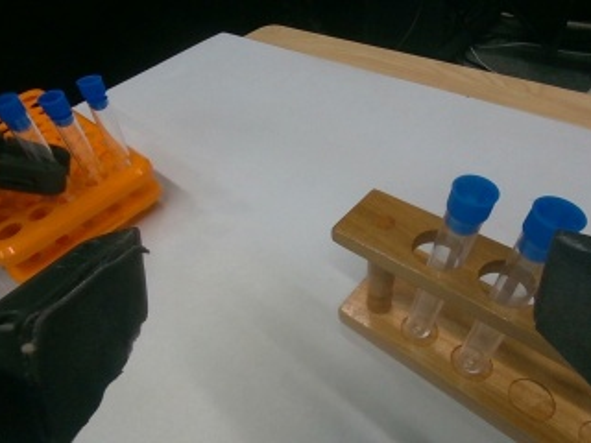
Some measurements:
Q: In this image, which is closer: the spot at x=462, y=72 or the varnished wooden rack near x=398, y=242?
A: The varnished wooden rack near x=398, y=242, I think.
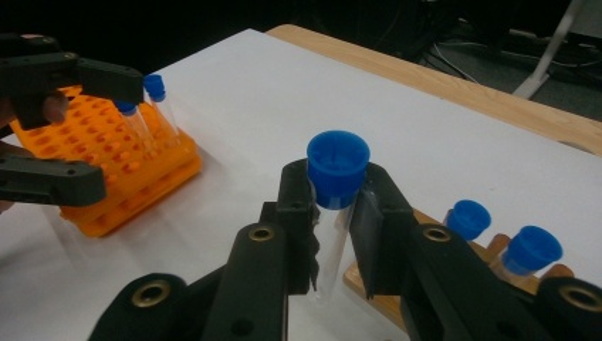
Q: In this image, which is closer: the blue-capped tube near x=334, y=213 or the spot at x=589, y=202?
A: The blue-capped tube near x=334, y=213, I think.
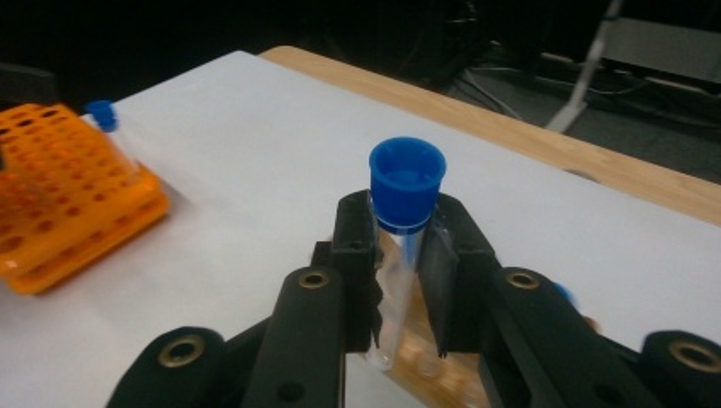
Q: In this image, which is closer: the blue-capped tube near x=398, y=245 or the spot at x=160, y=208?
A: The blue-capped tube near x=398, y=245, I think.
